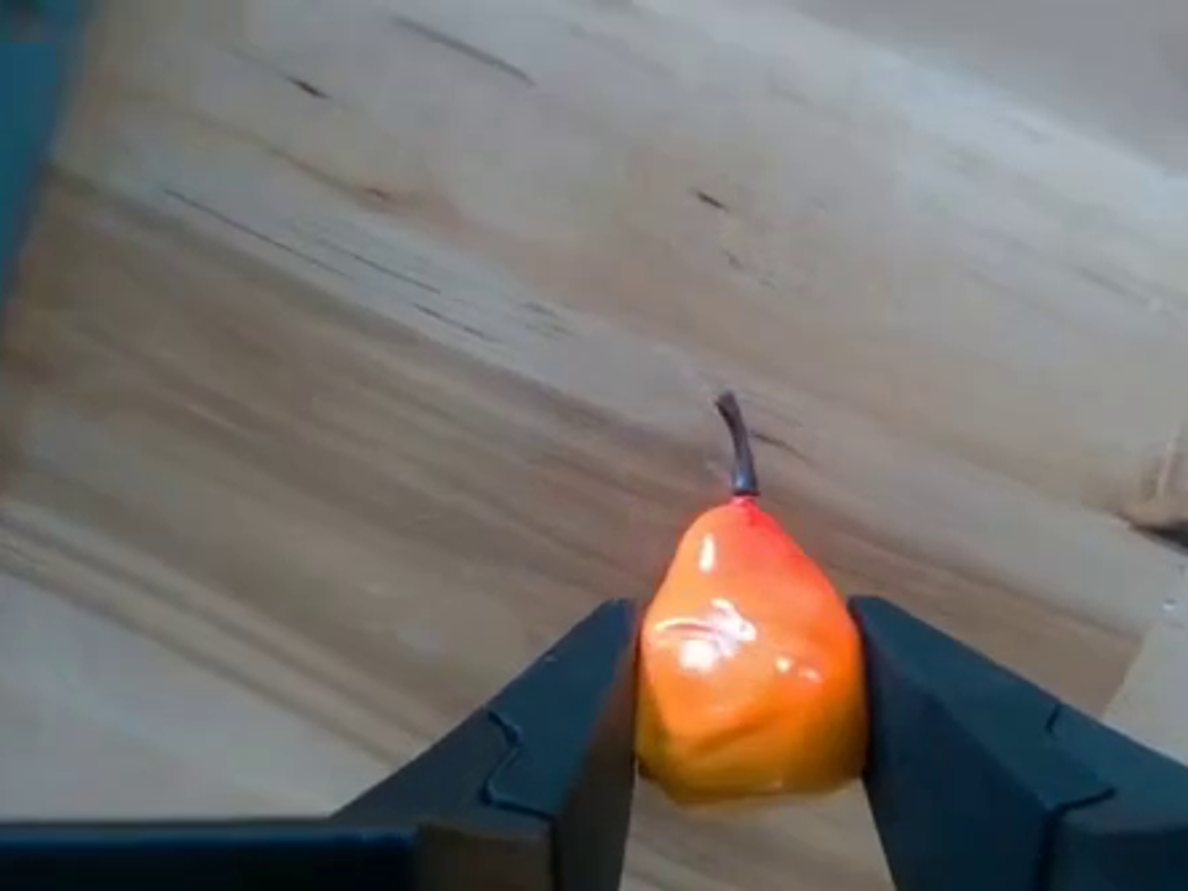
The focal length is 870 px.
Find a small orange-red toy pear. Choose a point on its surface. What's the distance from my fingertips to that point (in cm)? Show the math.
Where the fingertips would meet: at (757, 628), depth ≈ 10.9 cm
Small orange-red toy pear: at (746, 654), depth ≈ 9.7 cm
Forward = object depth - fingertip depth = 9.7 - 10.9 = -1.2 cm
Right of the fingertips ≈ -0.2 cm
Down from the fingertips ≈ 0.1 cm
Total distance = sqrt(forward^2 + right^2 + down^2) = sqrt((-1.2)^2 + (-0.2)^2 + 0.1^2) = 1.2 cm
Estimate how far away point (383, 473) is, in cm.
12.6
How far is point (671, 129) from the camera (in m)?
0.117
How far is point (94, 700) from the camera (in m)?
0.134
